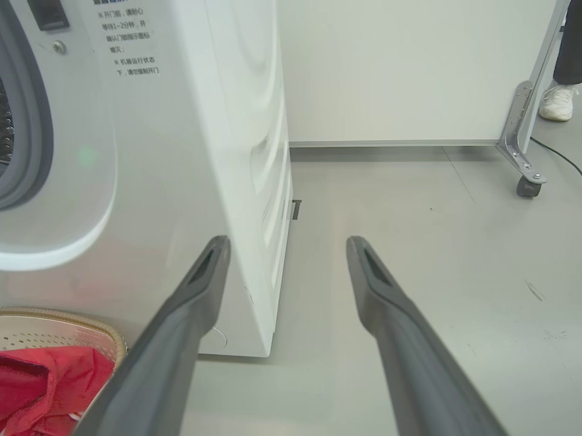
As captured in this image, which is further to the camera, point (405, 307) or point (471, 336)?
point (471, 336)

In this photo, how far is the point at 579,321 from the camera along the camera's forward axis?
47.9 cm

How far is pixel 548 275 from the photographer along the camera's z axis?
1.837ft

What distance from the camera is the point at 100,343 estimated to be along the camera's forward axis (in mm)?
378

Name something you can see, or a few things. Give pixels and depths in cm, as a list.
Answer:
- white panel (404, 67): 77.3 cm
- grey rubber seal (31, 152): 25.5 cm

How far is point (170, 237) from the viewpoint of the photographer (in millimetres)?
287

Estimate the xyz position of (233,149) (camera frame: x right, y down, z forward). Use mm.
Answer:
(-55, -64, 283)

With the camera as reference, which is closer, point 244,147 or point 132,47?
point 132,47

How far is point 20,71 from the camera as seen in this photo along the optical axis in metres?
0.22

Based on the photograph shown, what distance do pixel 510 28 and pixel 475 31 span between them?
7.8 cm

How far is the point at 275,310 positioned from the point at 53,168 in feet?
1.25

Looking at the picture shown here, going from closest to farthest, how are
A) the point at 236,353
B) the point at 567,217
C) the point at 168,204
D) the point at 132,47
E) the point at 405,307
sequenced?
the point at 405,307 → the point at 132,47 → the point at 168,204 → the point at 236,353 → the point at 567,217

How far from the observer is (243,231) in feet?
1.03

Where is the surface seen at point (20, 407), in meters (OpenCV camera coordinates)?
(-0.313, 0.218, 0.297)

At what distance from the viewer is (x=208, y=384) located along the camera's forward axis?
43.6cm

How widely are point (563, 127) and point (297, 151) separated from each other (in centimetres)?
94.1

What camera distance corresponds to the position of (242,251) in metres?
0.31

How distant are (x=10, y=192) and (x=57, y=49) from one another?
173mm
